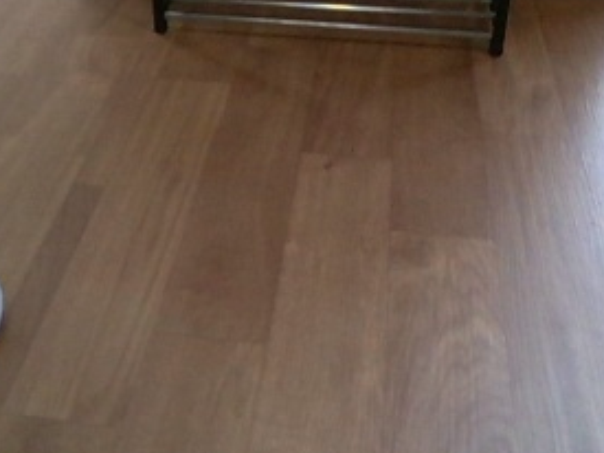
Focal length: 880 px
Measured in 3D, the distance from point (541,155) to point (56,451) is 0.64 m.
The estimated depth of point (56,451) from the camera is 0.69 m.
Of the two, point (547,443) and point (282,249), the farther is point (282,249).
